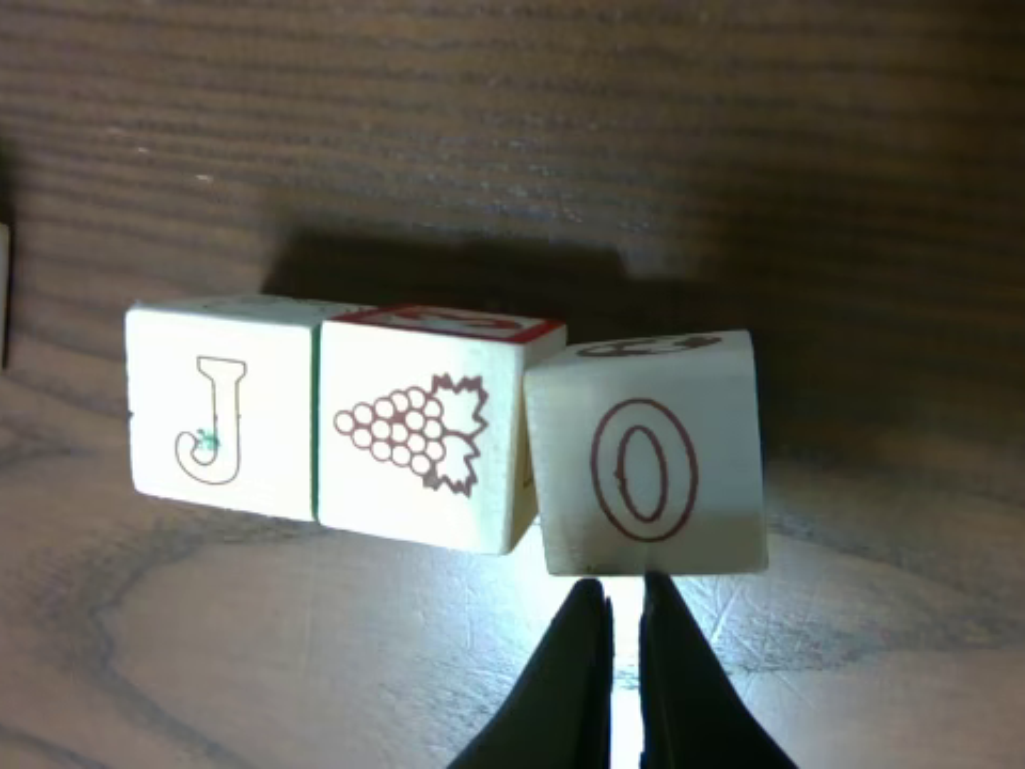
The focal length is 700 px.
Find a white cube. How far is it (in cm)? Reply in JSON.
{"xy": [221, 351], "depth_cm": 9.8}
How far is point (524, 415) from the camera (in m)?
0.094
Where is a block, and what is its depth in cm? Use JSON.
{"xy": [643, 404], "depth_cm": 8.7}
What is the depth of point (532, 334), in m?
0.100
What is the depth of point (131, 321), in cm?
10.0
